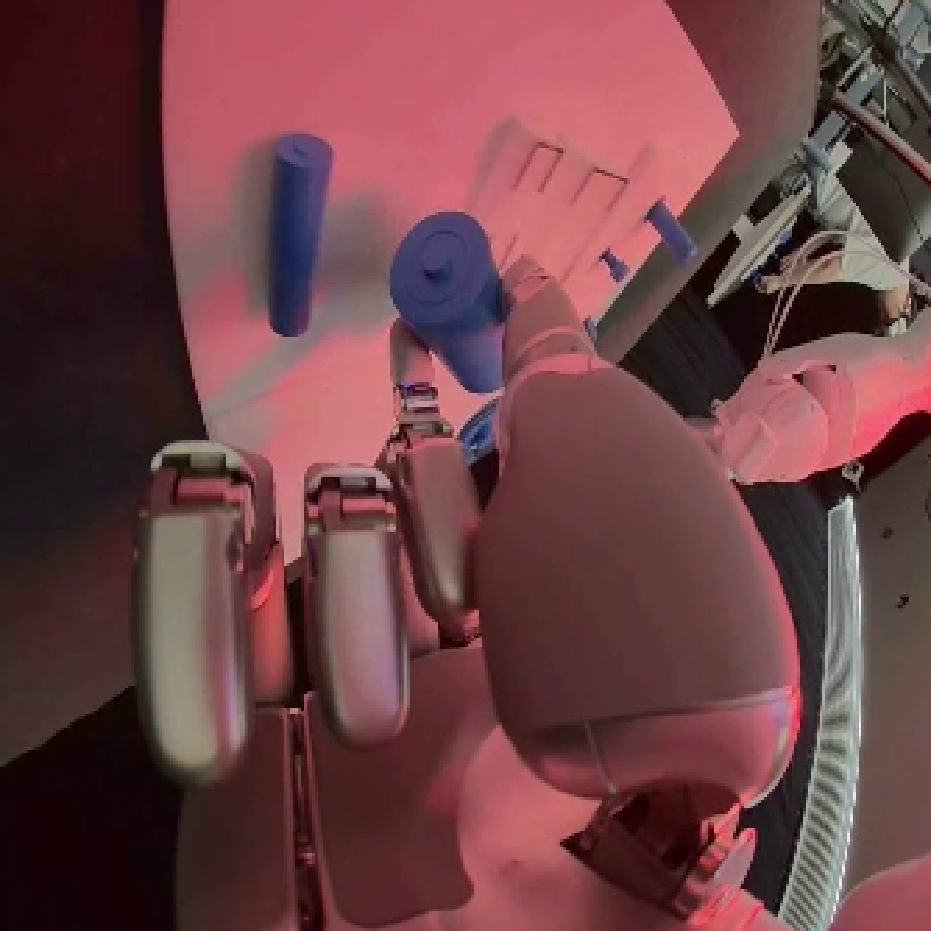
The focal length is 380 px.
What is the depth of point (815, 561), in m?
1.882
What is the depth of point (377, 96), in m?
0.085
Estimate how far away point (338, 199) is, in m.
0.102
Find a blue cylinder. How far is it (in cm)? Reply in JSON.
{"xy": [302, 163], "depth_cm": 7.2}
